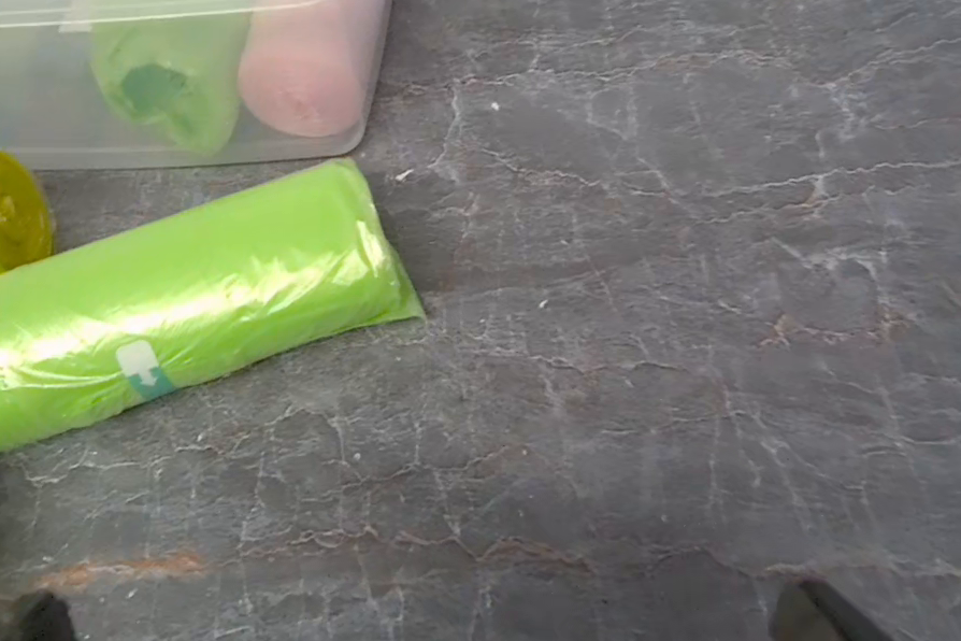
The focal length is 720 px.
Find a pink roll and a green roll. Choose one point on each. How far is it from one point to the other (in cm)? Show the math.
Pink roll: pixel (314, 40), depth ~ 23.3 cm
Green roll: pixel (142, 314), depth ~ 21.4 cm
Offset in the image plane ~ 9.4 cm
Depth offset = 23.3 - 21.4 = 1.9 cm
Distance = sqrt(offset in the image plane**2 + depth offset**2) = sqrt(9.4**2 + 1.9**2) = 9.6 cm
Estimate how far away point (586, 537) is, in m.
0.207
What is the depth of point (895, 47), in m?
0.288
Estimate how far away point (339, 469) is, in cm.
22.5
